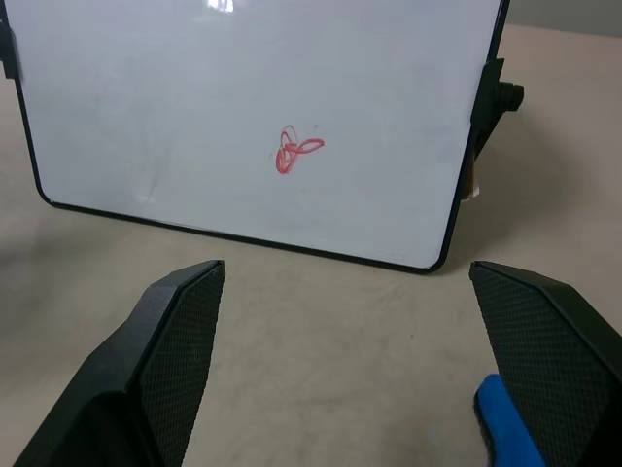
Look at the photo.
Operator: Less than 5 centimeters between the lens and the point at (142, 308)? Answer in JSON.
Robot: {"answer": false}
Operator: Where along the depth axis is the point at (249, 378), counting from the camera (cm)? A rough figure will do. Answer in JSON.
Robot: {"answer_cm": 19}
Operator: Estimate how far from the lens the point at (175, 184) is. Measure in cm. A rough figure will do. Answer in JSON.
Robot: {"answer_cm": 26}
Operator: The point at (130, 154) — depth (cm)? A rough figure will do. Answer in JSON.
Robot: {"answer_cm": 25}
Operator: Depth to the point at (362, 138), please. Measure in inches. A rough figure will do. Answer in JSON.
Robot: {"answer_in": 9}
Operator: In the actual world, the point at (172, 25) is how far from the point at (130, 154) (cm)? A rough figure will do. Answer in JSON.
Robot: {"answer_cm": 9}
